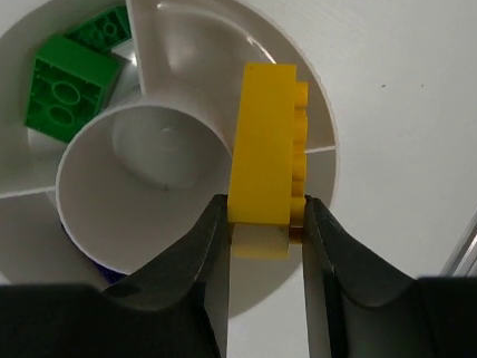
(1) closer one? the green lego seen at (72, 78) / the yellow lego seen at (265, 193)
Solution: the yellow lego
